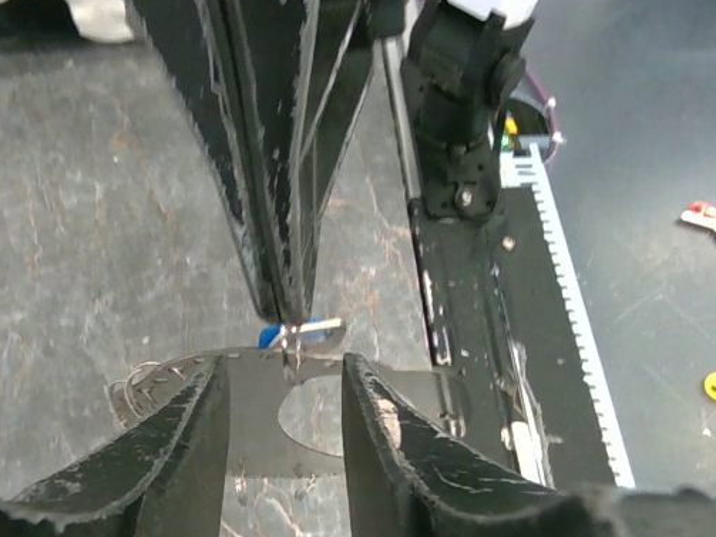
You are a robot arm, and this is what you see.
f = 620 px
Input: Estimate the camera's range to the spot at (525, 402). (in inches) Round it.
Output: around 19 inches
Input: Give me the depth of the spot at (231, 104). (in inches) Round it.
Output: around 5 inches
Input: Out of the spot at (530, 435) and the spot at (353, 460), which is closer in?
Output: the spot at (353, 460)
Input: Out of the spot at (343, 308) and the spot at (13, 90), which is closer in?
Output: the spot at (343, 308)
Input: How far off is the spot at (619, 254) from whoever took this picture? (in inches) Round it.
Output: around 22 inches
